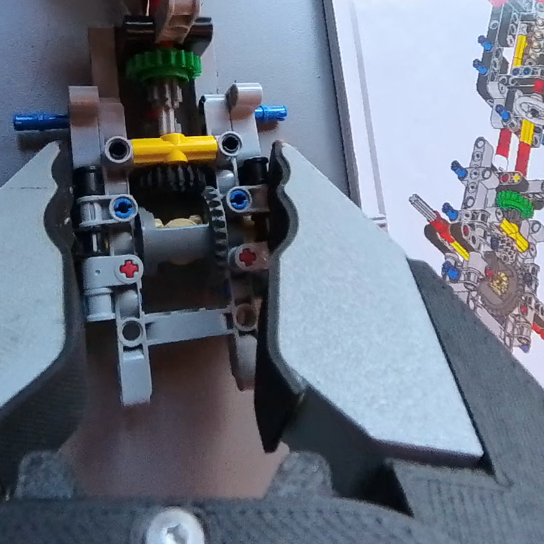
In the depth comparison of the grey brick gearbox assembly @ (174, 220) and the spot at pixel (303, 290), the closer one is the spot at pixel (303, 290).
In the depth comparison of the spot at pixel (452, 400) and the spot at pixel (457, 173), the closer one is the spot at pixel (452, 400).
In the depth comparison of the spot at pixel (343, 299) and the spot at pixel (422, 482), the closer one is the spot at pixel (422, 482).
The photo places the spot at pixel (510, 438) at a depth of 7.5 centimetres.
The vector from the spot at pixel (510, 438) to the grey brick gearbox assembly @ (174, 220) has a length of 8.9 centimetres.
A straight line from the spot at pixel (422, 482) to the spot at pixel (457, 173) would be 14.4 centimetres long.
